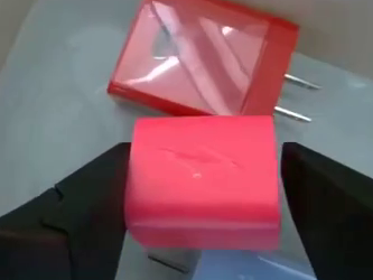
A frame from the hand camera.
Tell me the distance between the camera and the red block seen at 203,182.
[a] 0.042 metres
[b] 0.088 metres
b
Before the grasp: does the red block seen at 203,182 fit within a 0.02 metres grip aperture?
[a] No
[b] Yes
a
